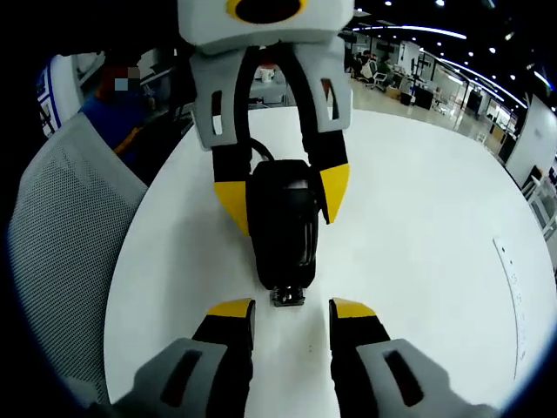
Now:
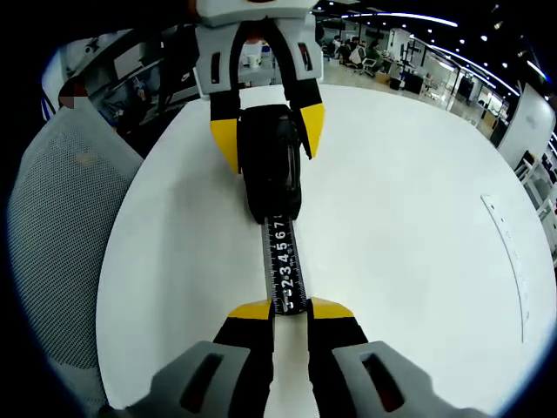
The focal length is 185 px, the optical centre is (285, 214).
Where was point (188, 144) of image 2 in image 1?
[194, 175]
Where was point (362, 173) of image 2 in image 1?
[377, 225]
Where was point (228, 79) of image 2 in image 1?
[233, 128]
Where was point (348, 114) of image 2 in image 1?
[364, 146]
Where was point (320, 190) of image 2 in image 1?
[333, 247]
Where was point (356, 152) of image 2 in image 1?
[372, 198]
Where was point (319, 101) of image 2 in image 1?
[344, 161]
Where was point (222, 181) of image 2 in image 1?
[229, 229]
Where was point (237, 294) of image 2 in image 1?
hidden
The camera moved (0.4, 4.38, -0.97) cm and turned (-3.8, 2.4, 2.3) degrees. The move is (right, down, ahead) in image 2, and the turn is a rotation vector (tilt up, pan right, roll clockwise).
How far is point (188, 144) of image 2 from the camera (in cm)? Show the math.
In image 1: (194, 175)
Lens distortion: too large to triangulate
Depth by eye ≈ 25.5 cm
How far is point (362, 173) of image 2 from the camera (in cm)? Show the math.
In image 1: (377, 225)
Lens distortion: too large to triangulate
Depth by eye ≈ 20.3 cm
